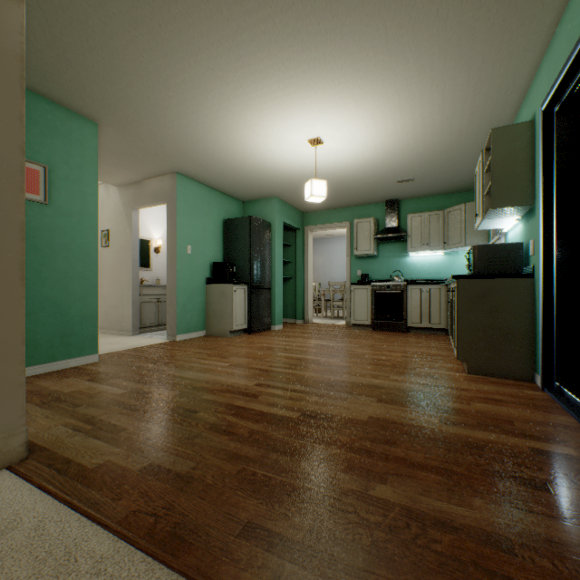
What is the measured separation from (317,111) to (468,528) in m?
3.18

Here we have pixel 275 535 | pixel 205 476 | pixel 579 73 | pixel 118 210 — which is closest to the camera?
pixel 275 535

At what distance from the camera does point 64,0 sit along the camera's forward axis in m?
1.75

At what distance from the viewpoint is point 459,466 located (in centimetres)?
124

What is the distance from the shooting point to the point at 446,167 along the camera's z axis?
4.13 metres

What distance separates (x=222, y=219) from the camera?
205 inches

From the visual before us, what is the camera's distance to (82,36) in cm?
200

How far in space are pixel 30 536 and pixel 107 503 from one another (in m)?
0.20

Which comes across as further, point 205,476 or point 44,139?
point 44,139

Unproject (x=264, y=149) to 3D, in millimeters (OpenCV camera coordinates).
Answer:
(-321, -1750, 3602)

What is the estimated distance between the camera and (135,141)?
343 cm

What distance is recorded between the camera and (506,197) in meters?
2.47

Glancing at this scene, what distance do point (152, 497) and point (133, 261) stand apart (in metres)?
4.43

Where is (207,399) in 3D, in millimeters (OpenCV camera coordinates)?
(-566, 753, 2000)

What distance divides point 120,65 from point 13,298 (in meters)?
2.06

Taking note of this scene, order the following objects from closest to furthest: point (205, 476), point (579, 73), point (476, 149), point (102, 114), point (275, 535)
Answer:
point (275, 535)
point (205, 476)
point (579, 73)
point (102, 114)
point (476, 149)

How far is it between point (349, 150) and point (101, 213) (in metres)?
4.35

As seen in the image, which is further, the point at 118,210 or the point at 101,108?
the point at 118,210

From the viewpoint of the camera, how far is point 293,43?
2.05 metres

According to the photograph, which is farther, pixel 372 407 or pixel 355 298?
pixel 355 298

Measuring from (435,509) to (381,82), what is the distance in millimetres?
2909

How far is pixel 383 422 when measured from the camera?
5.40 feet

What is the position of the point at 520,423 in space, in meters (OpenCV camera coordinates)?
(1.30, 0.75, 1.63)
